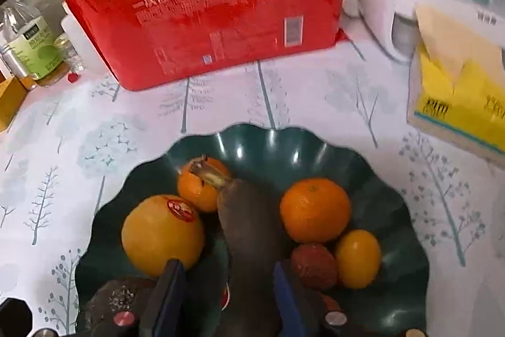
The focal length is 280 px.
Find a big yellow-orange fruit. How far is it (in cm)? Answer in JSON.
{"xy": [163, 228], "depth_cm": 15.8}
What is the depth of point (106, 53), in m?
0.250
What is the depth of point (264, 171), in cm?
21.0
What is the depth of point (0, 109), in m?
0.338
